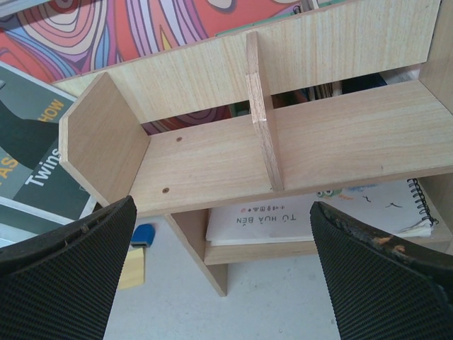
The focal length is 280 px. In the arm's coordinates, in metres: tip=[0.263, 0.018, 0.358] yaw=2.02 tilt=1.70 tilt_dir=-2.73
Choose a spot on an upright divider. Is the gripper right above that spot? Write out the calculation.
Upright divider: at (263, 121)
Going straight down, the gripper lands at: (260, 290)
Gap right in the picture: about 0.027 m
Gap up in the picture: about 0.093 m
Picture right, in the arm's axes = (cos(yaw), sin(yaw)) = (cos(2.02), sin(2.02)) = (-0.434, 0.901)
Picture up, in the arm's axes = (-sin(yaw), cos(yaw)) = (-0.901, -0.434)
Move = gap right * picture right + gap up * picture up = 0.027 * (-0.434, 0.901) + 0.093 * (-0.901, -0.434) = (-0.096, -0.016) m
Goal = tip + move = (0.263, 0.018) + (-0.096, -0.016) = (0.167, 0.002) m
Distance to move = sqrt((-0.096)^2 + (-0.016)^2) = 0.097 m
Lined up (within 0.02 m)? 0.097 >= 0.02, so no
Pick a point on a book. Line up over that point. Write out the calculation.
Book: at (284, 219)
Going straight down, the gripper lands at: (260, 290)
Gap right in the picture: about 0.024 m
Gap up in the picture: about 0.143 m
Picture right, in the arm's axes = (cos(yaw), sin(yaw)) = (cos(2.02), sin(2.02)) = (-0.434, 0.901)
Picture up, in the arm's axes = (-sin(yaw), cos(yaw)) = (-0.901, -0.434)
Move = gap right * picture right + gap up * picture up = 0.024 * (-0.434, 0.901) + 0.143 * (-0.901, -0.434) = (-0.139, -0.040) m
Goal = tip + move = (0.263, 0.018) + (-0.139, -0.040) = (0.124, -0.022) m
Distance to move = sqrt((-0.139)^2 + (-0.040)^2) = 0.145 m
Lined up before moving (within 0.02 m)? 0.145 >= 0.02, so no
